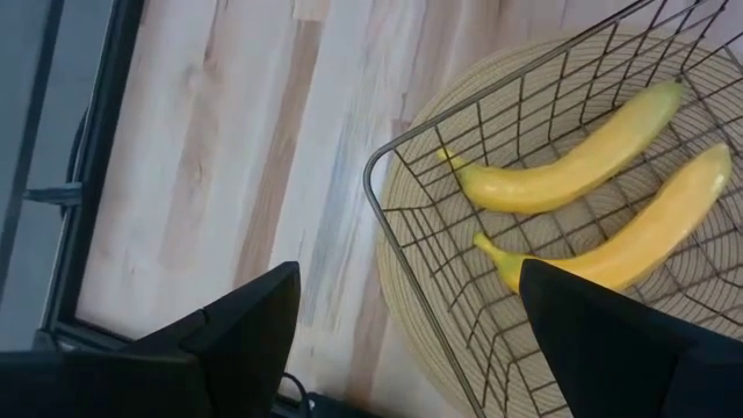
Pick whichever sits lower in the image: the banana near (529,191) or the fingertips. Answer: In the image, the fingertips appear lower than the banana near (529,191).
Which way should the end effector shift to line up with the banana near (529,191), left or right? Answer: Right for the banana near (529,191).
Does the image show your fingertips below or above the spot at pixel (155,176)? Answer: The fingertips appear below the spot at pixel (155,176) in the image.
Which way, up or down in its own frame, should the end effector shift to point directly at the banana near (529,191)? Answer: The gripper should go down.
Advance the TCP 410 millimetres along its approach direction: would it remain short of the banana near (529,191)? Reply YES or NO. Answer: NO.
